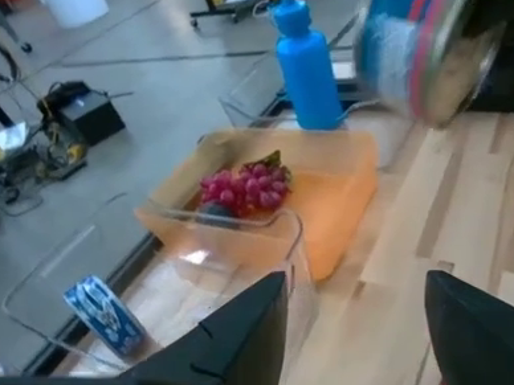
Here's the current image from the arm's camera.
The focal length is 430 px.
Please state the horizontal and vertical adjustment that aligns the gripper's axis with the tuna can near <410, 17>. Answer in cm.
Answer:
The sideways and vertical offset from the gripper's axis to the tuna can near <410, 17> is 3.2 centimetres right and 7.3 centimetres up.
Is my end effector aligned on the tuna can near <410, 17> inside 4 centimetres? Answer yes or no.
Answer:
no
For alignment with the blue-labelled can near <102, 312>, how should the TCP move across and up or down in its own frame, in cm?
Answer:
It's 20.9 centimetres left and 16.4 centimetres down in the gripper's frame.
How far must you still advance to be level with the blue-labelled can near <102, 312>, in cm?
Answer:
Estimated 23.5 centimetres.
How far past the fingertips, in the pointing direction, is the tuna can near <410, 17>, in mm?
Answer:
Roughly 125 millimetres.
